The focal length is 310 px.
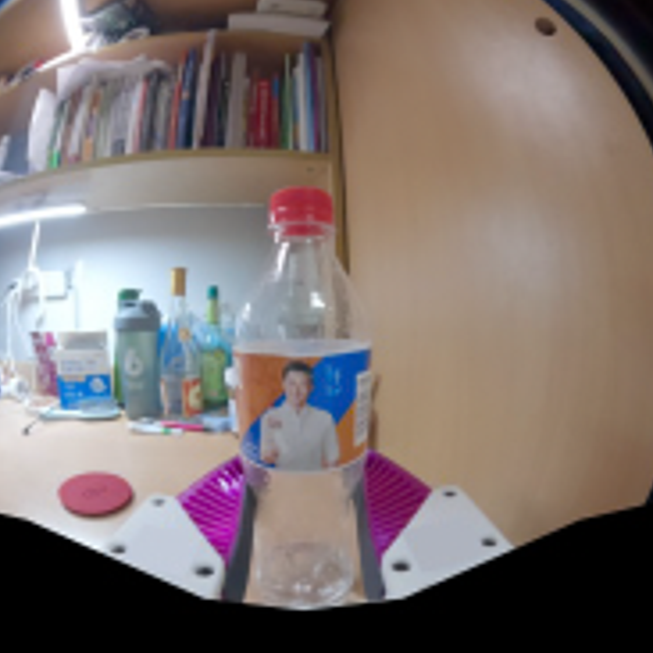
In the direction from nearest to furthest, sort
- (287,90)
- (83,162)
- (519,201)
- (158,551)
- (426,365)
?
(158,551) < (519,201) < (426,365) < (83,162) < (287,90)

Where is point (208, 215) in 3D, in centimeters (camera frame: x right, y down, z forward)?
(-32.0, -30.6, 77.7)

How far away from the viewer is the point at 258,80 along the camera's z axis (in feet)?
1.64

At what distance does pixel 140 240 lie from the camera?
2.387 feet

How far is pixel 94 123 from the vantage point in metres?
0.38

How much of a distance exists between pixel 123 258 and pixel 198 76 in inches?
20.92

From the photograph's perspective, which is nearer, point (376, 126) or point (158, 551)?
point (158, 551)

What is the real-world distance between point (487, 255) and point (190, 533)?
0.26 meters

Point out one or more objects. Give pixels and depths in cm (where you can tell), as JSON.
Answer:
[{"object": "wooden desk", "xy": [48, 472]}, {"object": "flat red disc", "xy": [98, 494], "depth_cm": 22.4}, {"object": "clear plastic water bottle", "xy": [305, 376]}, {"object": "tall wooden panel", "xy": [529, 251], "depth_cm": 18.0}]

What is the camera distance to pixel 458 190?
246 millimetres

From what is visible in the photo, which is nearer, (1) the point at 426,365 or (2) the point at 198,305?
(1) the point at 426,365

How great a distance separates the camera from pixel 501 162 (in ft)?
0.62

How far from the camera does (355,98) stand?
1.406ft

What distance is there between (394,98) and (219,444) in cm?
55.4

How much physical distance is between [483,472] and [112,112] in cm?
81.3

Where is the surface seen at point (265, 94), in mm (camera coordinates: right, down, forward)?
(-117, -484, 506)

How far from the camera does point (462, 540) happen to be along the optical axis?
0.06m

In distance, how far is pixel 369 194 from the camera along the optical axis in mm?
424
